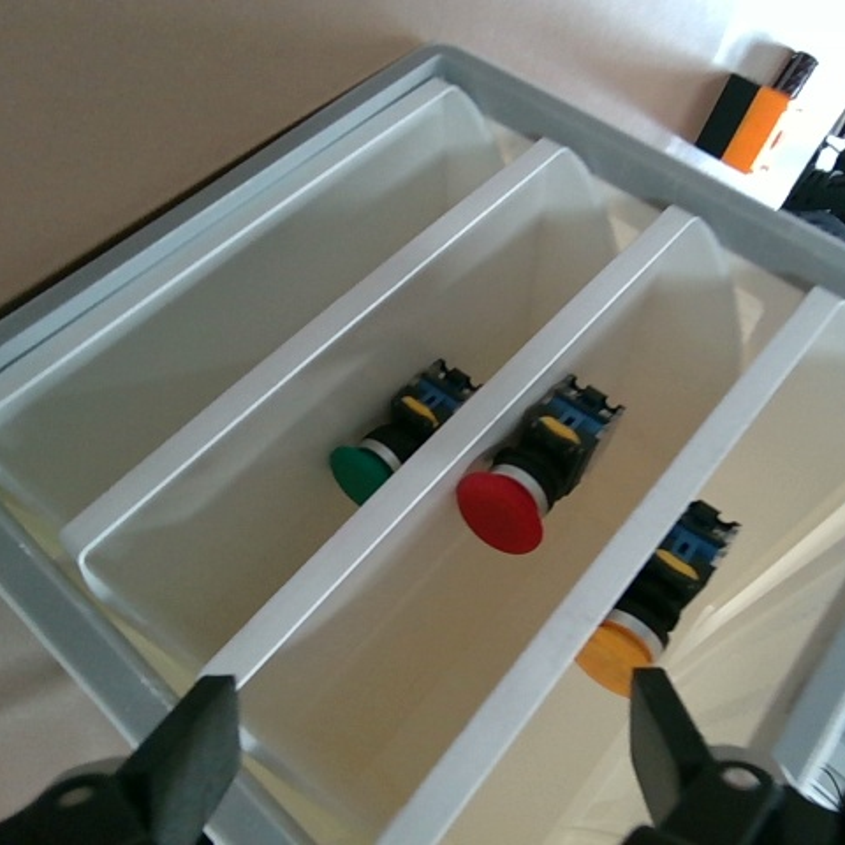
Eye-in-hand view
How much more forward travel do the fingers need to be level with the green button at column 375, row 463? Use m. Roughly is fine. Around 0.09 m
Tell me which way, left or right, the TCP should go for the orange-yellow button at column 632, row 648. Right
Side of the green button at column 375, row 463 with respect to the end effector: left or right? Left
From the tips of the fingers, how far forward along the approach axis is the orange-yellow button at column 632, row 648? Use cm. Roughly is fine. Around 6 cm
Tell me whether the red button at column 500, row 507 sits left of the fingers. Nope
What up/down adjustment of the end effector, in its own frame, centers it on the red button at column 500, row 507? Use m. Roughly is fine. 0.03 m up
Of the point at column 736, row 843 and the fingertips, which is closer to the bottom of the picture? The point at column 736, row 843
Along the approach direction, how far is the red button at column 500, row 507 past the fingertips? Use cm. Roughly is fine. Around 7 cm
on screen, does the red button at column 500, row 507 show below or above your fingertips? Above
